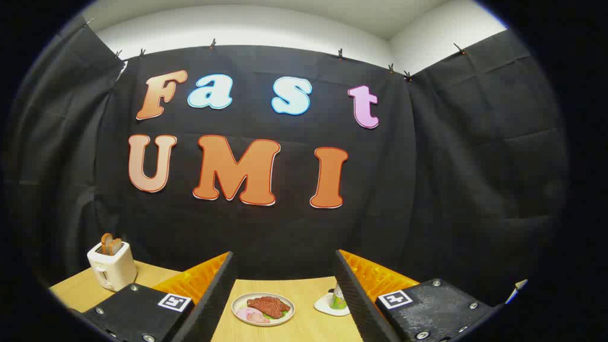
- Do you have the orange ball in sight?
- no
